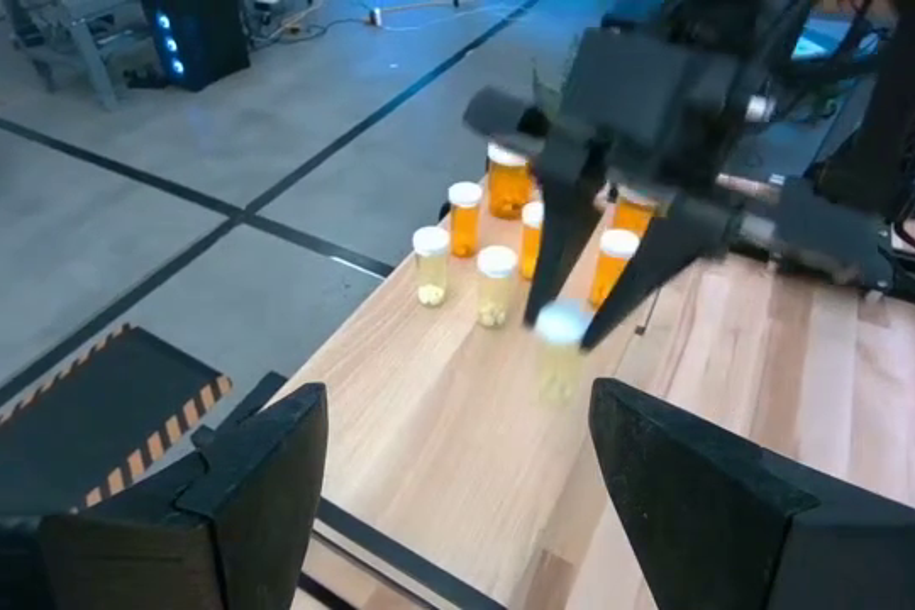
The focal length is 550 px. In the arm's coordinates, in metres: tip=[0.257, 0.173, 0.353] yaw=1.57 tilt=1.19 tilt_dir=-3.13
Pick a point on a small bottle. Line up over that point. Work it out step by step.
Small bottle: at (495, 256)
Spot straight below the gripper: below the picture
Gap right in the picture ≈ 0.047 m
Gap up in the picture ≈ 0.244 m
Picture right, in the arm's axes = (cos(yaw), sin(yaw)) = (cos(1.57), sin(1.57)) = (0.001, 1.000)
Picture up, in the arm's axes = (-sin(yaw), cos(yaw)) = (-1.000, 0.001)
Move = gap right × picture right + gap up × picture up = 0.047 × (0.001, 1.000) + 0.244 × (-1.000, 0.001) = (-0.244, 0.047) m
Target = tip + move = (0.257, 0.173) + (-0.244, 0.047) = (0.013, 0.220) m
Distance to move = √((-0.244)² + 0.047²) = 0.248 m
Already lined up (within 0.02 m)? 0.248 ≥ 0.02, so no
